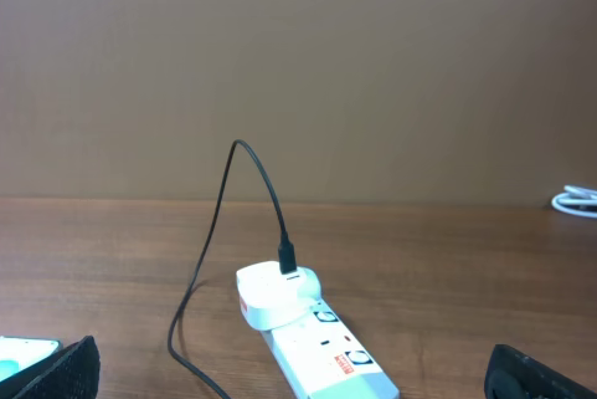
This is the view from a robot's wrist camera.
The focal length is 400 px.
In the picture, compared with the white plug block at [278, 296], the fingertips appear lower.
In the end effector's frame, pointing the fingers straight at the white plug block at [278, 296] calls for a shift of 0.013 m to the left and 0.130 m down.
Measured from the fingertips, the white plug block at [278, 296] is 0.244 m away.
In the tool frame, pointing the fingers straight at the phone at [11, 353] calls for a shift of 0.246 m to the left and 0.182 m down.
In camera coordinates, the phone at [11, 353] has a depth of 0.347 m.
